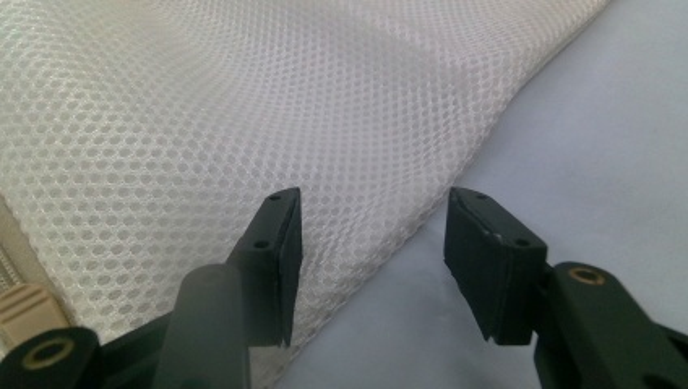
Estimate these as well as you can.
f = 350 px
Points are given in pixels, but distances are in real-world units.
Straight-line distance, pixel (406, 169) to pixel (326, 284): 0.048 metres.
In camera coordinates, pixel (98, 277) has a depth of 0.091 metres.
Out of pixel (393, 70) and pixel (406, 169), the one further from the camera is pixel (393, 70).
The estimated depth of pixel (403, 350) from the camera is 0.103 metres.
